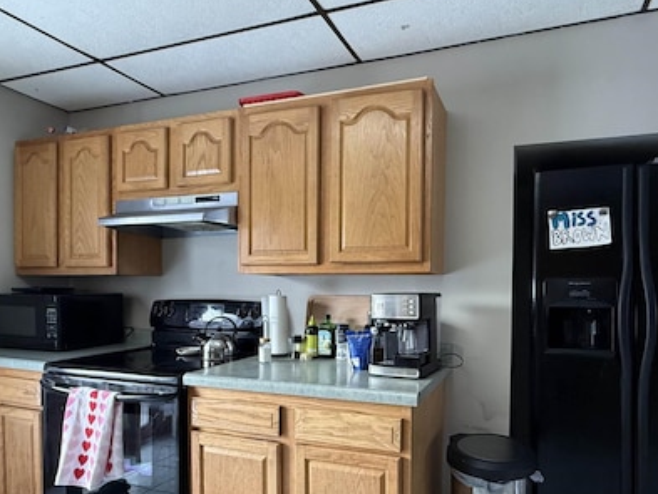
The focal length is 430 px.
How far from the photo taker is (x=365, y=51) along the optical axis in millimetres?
2255

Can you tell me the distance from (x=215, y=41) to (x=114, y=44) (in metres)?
0.50

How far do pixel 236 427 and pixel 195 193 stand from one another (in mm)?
1233

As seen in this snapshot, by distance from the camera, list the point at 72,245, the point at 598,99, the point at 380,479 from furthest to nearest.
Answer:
the point at 72,245 → the point at 598,99 → the point at 380,479

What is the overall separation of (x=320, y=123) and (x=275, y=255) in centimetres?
65

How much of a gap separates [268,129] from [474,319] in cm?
135

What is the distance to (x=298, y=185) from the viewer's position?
2098 mm

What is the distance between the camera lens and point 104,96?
300 cm

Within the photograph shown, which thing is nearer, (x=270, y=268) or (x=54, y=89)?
(x=270, y=268)

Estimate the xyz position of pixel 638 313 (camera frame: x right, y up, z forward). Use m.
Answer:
(1.29, -0.28, 1.58)

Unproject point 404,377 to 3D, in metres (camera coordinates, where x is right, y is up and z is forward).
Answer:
(0.31, -0.53, 1.64)

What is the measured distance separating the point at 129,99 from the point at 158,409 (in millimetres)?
2044

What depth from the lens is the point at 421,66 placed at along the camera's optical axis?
2232mm

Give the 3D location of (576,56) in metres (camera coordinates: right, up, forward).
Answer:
(1.13, 0.85, 1.90)

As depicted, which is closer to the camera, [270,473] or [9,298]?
[270,473]

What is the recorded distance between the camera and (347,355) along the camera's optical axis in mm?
2036

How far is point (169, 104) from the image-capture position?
2932 millimetres

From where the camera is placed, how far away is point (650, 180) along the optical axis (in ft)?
5.25

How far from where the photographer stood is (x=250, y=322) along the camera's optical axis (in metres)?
2.44

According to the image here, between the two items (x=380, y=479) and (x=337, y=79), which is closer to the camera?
(x=380, y=479)

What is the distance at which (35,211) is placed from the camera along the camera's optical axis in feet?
9.49

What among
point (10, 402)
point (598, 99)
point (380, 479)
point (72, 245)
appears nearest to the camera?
point (380, 479)

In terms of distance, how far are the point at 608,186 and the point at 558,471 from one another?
1.25m
